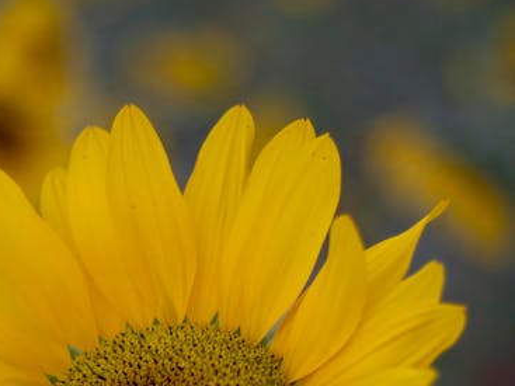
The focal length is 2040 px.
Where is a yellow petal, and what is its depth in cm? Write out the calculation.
Position in the image: (150, 218)
Edges: (128, 105), (173, 322)
Span in pixels = √((173 − 128)² + (322 − 105)²) = 222 px
Physical span ≈ 6.0 cm
Distance from the camera = focal length × physical span ÷ span in pixels = 2040 × 6.0 ÷ 222 = 55.1 cm
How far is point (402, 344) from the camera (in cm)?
51.3
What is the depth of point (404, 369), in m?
0.502
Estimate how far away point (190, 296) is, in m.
0.565
